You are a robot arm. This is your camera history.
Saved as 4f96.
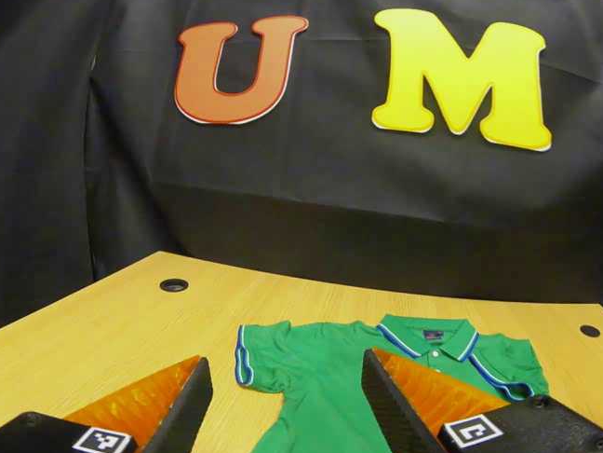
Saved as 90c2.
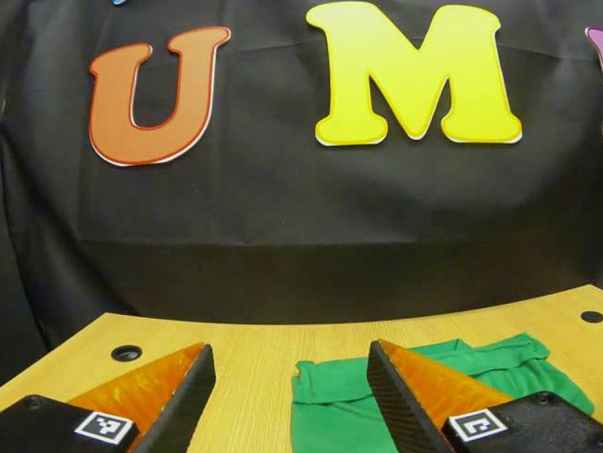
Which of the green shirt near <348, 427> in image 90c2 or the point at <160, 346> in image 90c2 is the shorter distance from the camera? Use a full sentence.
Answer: Looking at the green shirt near <348, 427> in image 90c2 and the point at <160, 346> in image 90c2, the camera sits closer to the green shirt near <348, 427> in image 90c2.
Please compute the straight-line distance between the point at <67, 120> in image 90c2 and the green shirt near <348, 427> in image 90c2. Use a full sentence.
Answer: The Euclidean distance from the point at <67, 120> in image 90c2 to the green shirt near <348, 427> in image 90c2 measures 72.2 centimetres.
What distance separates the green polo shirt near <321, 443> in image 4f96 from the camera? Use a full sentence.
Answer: The green polo shirt near <321, 443> in image 4f96 is at a depth of 21.9 centimetres.
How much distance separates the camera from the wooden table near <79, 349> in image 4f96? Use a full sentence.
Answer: In camera coordinates, the wooden table near <79, 349> in image 4f96 has a depth of 29.5 centimetres.
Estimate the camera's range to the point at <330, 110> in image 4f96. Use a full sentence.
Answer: In camera coordinates, the point at <330, 110> in image 4f96 has a depth of 50.9 centimetres.
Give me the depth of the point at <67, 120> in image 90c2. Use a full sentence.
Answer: Looking through the camera, the point at <67, 120> in image 90c2 is about 41.5 centimetres away.
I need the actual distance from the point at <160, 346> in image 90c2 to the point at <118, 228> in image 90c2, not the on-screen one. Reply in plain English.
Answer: Straight-line distance, the point at <160, 346> in image 90c2 to the point at <118, 228> in image 90c2: 24.0 centimetres.
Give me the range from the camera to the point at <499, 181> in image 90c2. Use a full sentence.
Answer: From the lens, the point at <499, 181> in image 90c2 is about 40.8 centimetres away.
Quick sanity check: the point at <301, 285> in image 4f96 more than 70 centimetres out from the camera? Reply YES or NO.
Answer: NO
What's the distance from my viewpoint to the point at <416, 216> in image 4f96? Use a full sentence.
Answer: The depth of the point at <416, 216> in image 4f96 is 49.9 centimetres.
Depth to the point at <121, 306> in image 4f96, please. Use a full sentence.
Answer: Looking through the camera, the point at <121, 306> in image 4f96 is about 42.1 centimetres away.
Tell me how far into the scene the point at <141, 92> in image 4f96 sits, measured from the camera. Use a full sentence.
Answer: Seen from the camera, the point at <141, 92> in image 4f96 lies at a depth of 56.2 centimetres.
